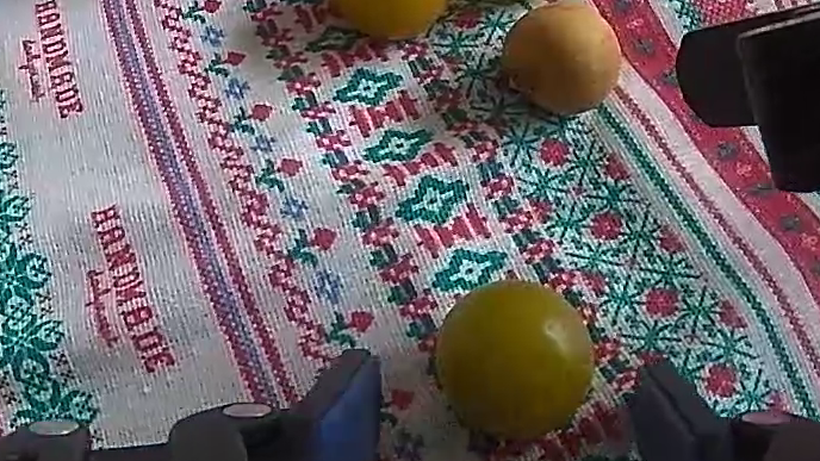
Operator: After exchanging the two side halves of this picture, would the right half contain the tan round fruit near column 561, row 58?
Robot: No.
Operator: With columns numbered from the right edge, is the column shift that would bring the tan round fruit near column 561, row 58 to the centre positive or negative?
Robot: Positive.
